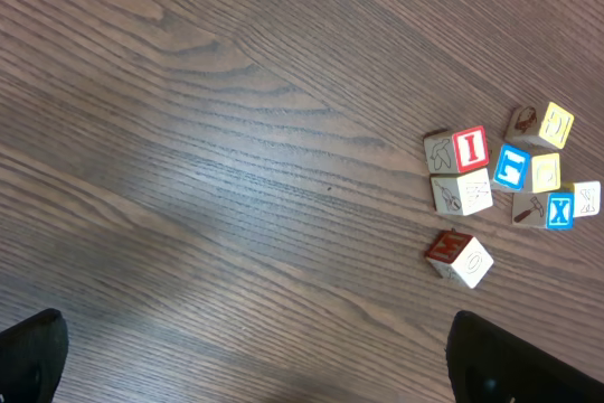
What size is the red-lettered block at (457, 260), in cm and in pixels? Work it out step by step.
True size ≈ 3.9 cm
Opposite edges: (445, 277), (475, 238)
Size in pixels = √((475 − 445)² + (277 − 238)²) = 49 px
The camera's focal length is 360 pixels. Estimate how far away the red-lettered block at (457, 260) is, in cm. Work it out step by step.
Depth = focal length × true size ÷ size in pixels = 360 × 3.9 ÷ 49 = 28.7 cm
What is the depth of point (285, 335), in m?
0.274
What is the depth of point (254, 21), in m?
0.252
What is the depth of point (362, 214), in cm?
28.5
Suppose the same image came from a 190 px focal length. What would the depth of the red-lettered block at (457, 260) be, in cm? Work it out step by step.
Depth = focal length × true size ÷ size in pixels = 190 × 3.9 ÷ 49 = 15.1 cm
